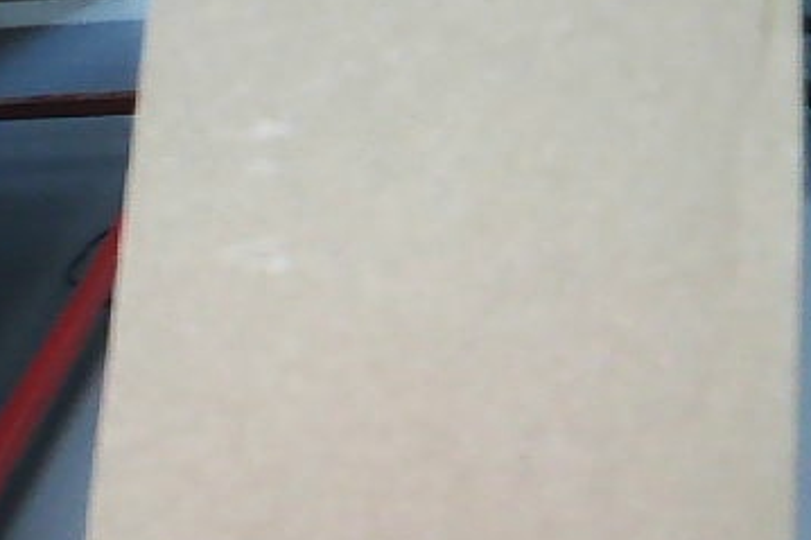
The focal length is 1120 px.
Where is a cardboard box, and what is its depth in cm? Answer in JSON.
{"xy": [443, 484], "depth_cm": 8.1}
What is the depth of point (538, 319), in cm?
8.2
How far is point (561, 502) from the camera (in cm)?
8.0
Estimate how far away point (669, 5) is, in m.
0.087
